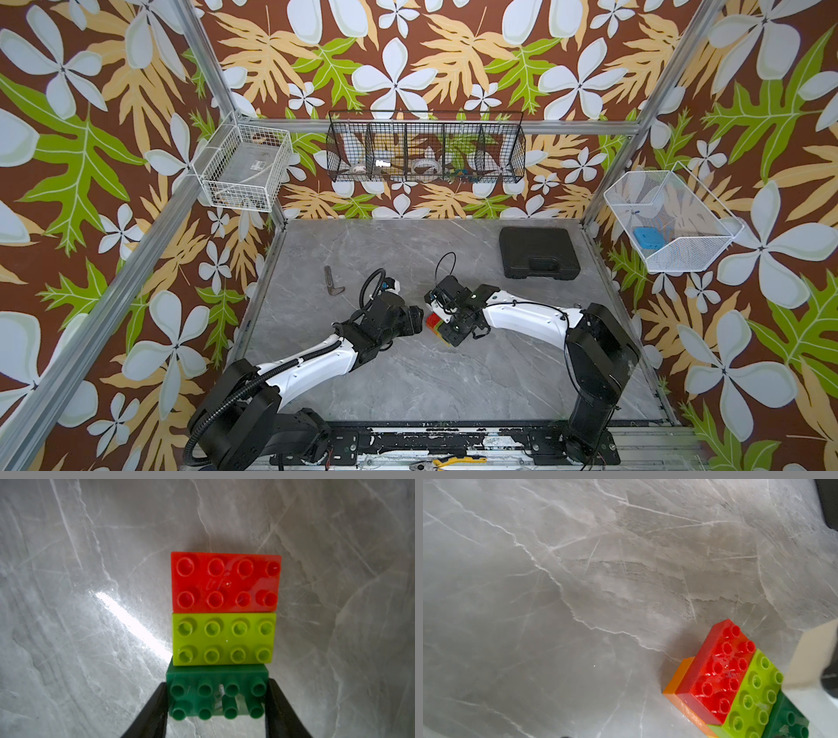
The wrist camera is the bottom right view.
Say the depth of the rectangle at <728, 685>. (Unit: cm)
17.1

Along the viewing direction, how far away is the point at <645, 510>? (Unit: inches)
9.3

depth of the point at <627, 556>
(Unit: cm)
21.8

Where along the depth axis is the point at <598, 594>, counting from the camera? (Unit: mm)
203

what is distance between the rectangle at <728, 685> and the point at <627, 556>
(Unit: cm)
12.1

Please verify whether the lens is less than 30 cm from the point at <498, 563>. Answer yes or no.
yes

